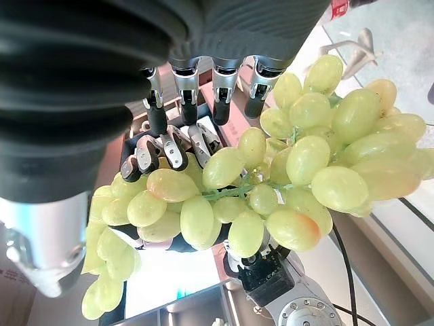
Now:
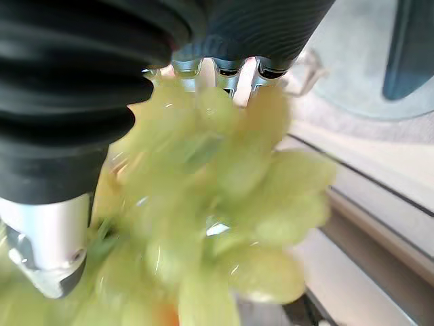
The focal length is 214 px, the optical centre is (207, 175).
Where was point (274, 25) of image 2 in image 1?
on the gripper
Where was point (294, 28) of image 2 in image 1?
on the gripper
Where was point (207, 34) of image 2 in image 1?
on the gripper
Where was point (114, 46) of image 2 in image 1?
on the gripper
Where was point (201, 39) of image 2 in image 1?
on the gripper
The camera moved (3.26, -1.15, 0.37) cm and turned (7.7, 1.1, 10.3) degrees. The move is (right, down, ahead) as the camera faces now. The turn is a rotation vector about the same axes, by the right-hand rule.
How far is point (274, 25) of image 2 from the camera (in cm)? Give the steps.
Match in image 1: it moves with the camera, so can't triangulate
Estimated depth ≈ 7.6 cm
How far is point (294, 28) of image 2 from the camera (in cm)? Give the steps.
Match in image 1: it moves with the camera, so can't triangulate
Estimated depth ≈ 7.8 cm
